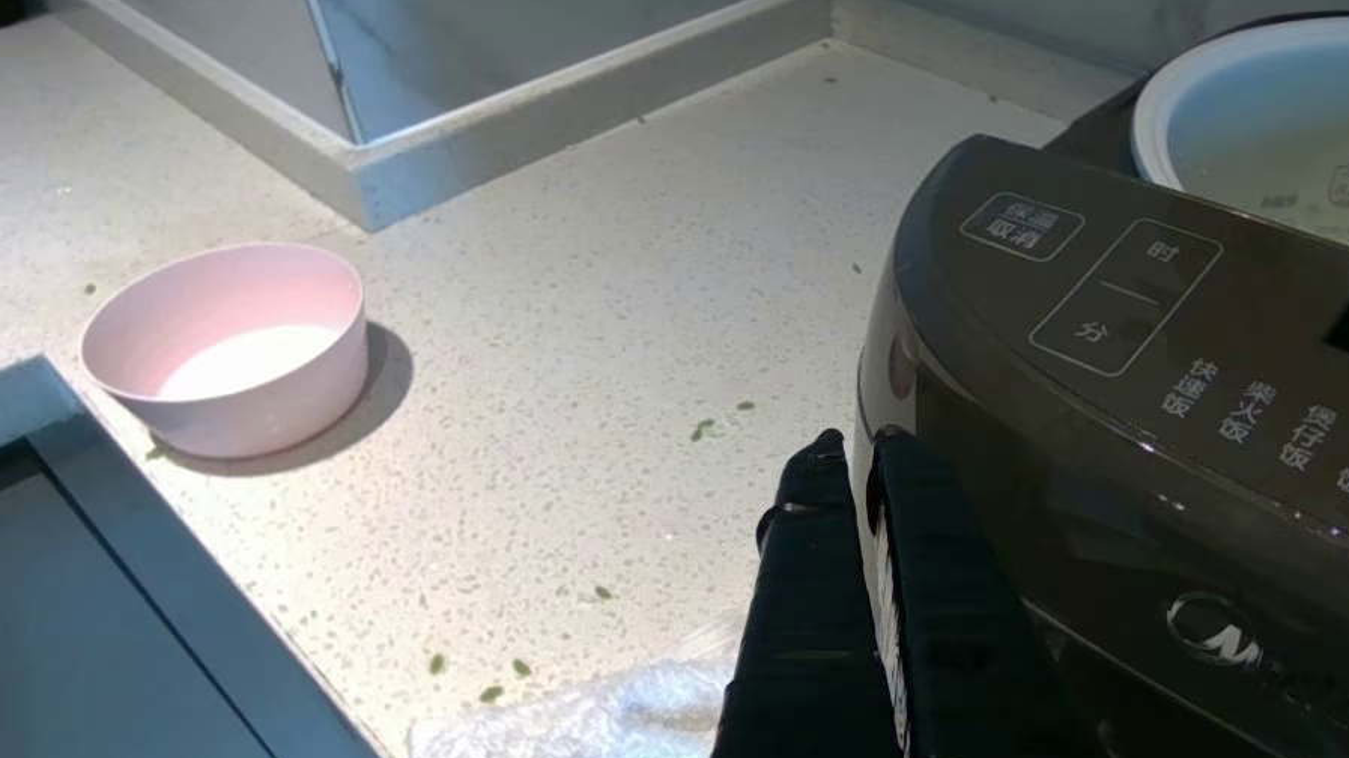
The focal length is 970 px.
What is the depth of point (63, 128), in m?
0.646
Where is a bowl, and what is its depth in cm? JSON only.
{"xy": [223, 346], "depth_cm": 47.8}
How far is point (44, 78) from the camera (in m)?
0.695
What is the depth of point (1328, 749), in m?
0.156
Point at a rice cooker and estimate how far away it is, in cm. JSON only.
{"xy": [1312, 334], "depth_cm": 17.1}
